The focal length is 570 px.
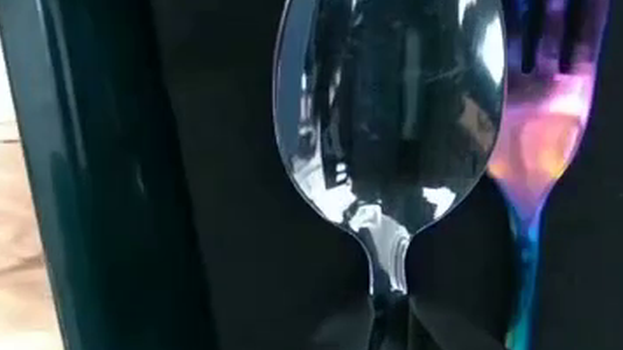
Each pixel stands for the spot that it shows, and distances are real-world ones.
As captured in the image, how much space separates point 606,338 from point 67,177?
0.370ft

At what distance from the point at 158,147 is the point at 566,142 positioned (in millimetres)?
77

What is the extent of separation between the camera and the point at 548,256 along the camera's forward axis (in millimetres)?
116

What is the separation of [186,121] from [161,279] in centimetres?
3.0

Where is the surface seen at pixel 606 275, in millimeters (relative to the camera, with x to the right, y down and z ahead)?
(63, 22, 117)

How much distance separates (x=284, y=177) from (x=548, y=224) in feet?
0.183

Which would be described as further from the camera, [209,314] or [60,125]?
[209,314]

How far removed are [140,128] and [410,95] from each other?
0.047 meters

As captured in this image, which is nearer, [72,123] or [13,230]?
[72,123]

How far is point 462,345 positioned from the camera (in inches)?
3.01

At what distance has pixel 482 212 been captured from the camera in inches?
4.46

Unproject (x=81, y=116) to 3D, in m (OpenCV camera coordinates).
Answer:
(-0.036, -0.009, 0.093)

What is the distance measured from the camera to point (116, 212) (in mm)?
99

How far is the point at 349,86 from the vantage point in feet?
0.317

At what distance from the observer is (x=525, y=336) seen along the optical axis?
117mm

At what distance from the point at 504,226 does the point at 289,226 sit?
44mm

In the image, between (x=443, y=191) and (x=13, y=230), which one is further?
(x=13, y=230)

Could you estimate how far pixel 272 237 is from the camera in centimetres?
11.2

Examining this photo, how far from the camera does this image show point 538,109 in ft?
0.346

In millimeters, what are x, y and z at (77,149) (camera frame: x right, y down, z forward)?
(-37, -4, 93)

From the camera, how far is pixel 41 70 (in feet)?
0.292
